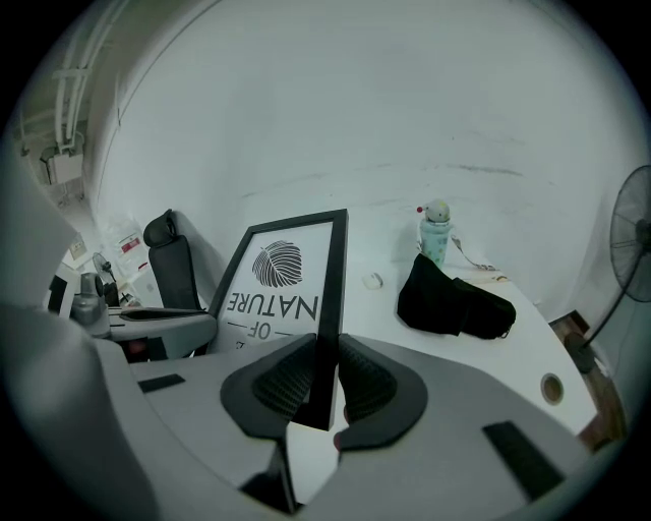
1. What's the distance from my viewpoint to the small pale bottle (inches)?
13.0 inches
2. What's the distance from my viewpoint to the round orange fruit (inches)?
I don't see the round orange fruit anywhere in the frame.
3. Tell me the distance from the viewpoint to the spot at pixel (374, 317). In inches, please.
13.0 inches
